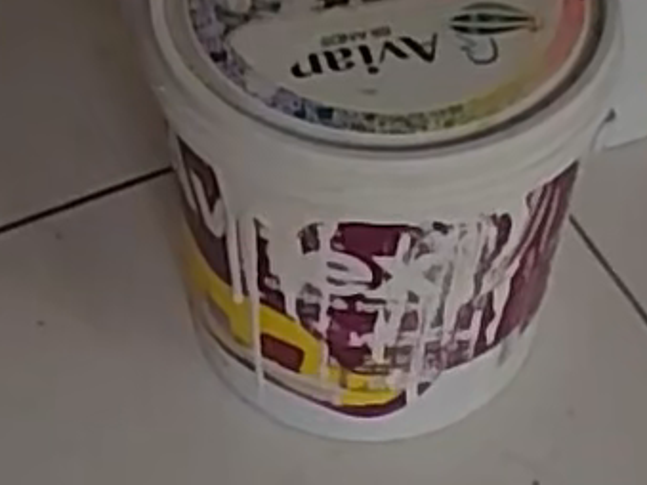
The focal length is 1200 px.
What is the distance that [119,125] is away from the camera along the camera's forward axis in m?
0.657

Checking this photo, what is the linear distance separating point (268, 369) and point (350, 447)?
0.060m

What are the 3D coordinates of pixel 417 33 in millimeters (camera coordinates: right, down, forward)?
(34, -75, 430)

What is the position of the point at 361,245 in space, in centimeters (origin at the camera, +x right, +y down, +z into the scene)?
(1.4, 0.1, 43.6)

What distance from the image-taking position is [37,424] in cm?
56.9

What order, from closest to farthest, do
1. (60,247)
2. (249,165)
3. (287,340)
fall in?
(249,165), (287,340), (60,247)

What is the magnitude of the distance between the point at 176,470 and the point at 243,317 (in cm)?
8.9

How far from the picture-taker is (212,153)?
1.390 feet

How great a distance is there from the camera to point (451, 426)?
1.842 feet

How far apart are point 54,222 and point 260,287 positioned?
19.2 centimetres

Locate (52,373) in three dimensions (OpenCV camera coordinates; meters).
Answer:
(-0.128, 0.062, 0.585)

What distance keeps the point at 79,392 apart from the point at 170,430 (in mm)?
49

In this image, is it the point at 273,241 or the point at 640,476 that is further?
the point at 640,476

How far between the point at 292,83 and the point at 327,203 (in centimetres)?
4.4

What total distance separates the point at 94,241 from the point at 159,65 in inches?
8.46

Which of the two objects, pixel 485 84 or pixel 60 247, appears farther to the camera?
pixel 60 247

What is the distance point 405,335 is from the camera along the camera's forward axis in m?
0.487

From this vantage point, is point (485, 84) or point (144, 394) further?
point (144, 394)

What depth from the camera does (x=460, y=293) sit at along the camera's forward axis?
18.50 inches

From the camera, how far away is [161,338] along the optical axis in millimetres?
594

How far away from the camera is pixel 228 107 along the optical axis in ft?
1.366

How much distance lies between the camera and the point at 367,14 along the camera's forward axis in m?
0.435

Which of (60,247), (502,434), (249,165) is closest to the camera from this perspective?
(249,165)
